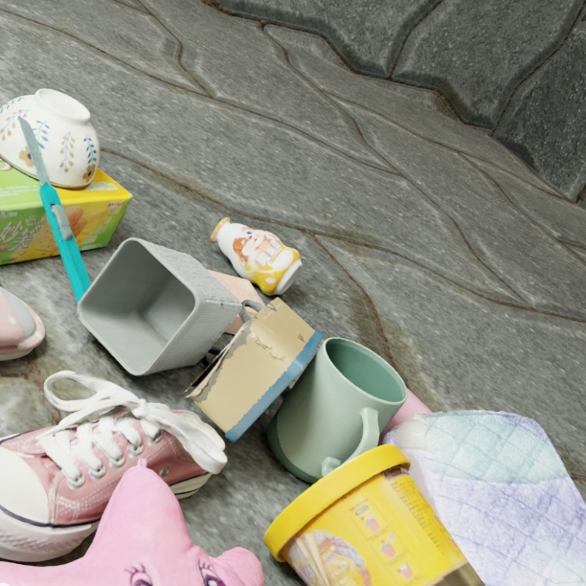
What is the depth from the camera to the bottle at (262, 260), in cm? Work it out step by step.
Opposite edges: (214, 227), (292, 282)
True size parallel to the image plane: about 11.2 cm
Apparent size = sqrt((292 - 214)^2 + (282 - 227)^2) = 95 px
Focal length: about 880 px
Depth = focal length * true size / apparent size = 880 * 11.2 / 95 = 103.7 cm
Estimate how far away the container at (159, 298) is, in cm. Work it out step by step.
Opposite edges: (104, 266), (203, 356)
True size parallel to the image plane: about 11.9 cm
Apparent size = sqrt((203 - 104)^2 + (356 - 266)^2) = 134 px
Depth = focal length * true size / apparent size = 880 * 11.9 / 134 = 78.1 cm
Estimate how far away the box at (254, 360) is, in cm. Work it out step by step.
Opposite edges: (299, 316), (209, 419)
True size parallel to the image plane: about 11.4 cm
Apparent size = sqrt((299 - 209)^2 + (419 - 316)^2) = 137 px
Depth = focal length * true size / apparent size = 880 * 11.4 / 137 = 73.2 cm
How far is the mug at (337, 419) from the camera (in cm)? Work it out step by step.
Opposite edges: (378, 355), (291, 474)
True size parallel to the image plane: about 12.4 cm
Apparent size = sqrt((378 - 291)^2 + (474 - 355)^2) = 147 px
Depth = focal length * true size / apparent size = 880 * 12.4 / 147 = 74.2 cm
